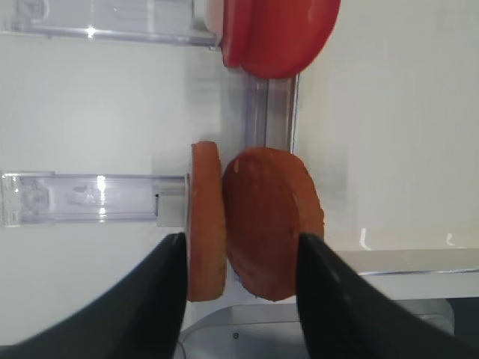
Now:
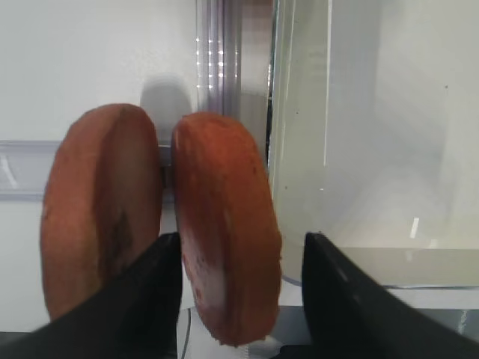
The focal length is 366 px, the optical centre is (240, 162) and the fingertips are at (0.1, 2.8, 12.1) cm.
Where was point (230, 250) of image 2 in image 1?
[298, 216]
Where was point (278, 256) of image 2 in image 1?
[322, 222]
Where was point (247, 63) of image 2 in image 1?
[270, 134]
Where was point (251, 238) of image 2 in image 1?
[309, 209]
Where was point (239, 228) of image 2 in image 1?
[302, 203]
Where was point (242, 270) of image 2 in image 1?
[306, 227]
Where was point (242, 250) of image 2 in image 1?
[305, 215]
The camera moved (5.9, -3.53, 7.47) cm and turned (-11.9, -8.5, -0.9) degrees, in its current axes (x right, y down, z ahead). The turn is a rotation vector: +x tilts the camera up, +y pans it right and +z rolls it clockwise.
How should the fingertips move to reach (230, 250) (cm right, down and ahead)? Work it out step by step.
In image 1: (298, 216)
Lens distortion: small
Without the rotation = (298, 216) rotated by (11.9, 8.5, 0.9) degrees = (354, 141)
Shift in x = 354 - 230 = 124 px
Pixels from centre = 354 - 240 = 114 px
Depth = (focal length · move right - pixels from centre · move ahead) / shift = (366 · 5.9 - 114 · 7.47) / 124 = (2159.4 - 851.58) / 124 = 1307.82 / 124 = 10.5 cm
Right of the camera = (x - centre x) · depth / focal length = (230 - 240) · 10.5 / 366 = -0.3 cm
Down from the camera = (y - centre y) · depth / focal length = (250 - 162) · 10.5 / 366 = 2.5 cm
Offset = (right, down, depth) - fingertips = (-0.3, 2.5, 10.5) - (0.1, 2.8, 12.1) = (-0.4, -0.3, -1.6) cm
Would closing now pinch that exact spot? yes
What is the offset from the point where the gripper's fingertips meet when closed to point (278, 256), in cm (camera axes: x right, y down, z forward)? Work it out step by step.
In image 1: (322, 222)
Lens distortion: small
Without the rotation = (322, 222) rotated by (11.9, 8.5, 0.9) degrees = (380, 148)
Shift in y = 148 - 256 = -108 px
Pixels from centre = 148 - 162 = -14 px
Depth = (focal length · move down - pixels from centre · move ahead) / shift = (366 · (-3.53) - (-14) · 7.47) / (-108) = (-1291.98 - (-104.58)) / (-108) = -1187.4 / (-108) = 11.0 cm
Right of the camera = (x - centre x) · depth / focal length = (278 - 240) · 11.0 / 366 = 1.1 cm
Down from the camera = (y - centre y) · depth / focal length = (256 - 162) · 11.0 / 366 = 2.8 cm
Offset = (right, down, depth) - fingertips = (1.1, 2.8, 11.0) - (0.1, 2.8, 12.1) = (1.0, 0.0, -1.1) cm
Would closing now pinch that exact spot? yes
